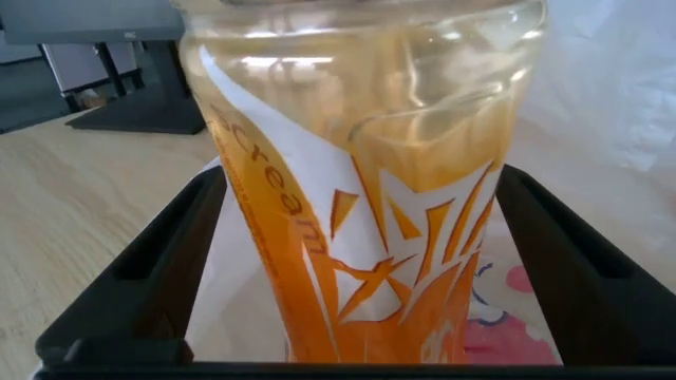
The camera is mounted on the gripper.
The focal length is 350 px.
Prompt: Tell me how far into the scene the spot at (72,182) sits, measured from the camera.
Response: about 0.341 m

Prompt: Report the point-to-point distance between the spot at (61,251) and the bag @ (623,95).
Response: about 0.496 m

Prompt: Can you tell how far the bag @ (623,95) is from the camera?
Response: about 0.322 m

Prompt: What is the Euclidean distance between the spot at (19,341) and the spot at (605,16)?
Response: about 0.484 m

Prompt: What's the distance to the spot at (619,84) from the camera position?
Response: about 0.320 m

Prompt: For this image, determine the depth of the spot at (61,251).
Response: about 0.250 m

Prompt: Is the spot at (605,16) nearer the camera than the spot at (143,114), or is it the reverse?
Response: the spot at (605,16)

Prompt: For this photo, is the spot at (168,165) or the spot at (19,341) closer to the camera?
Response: the spot at (19,341)

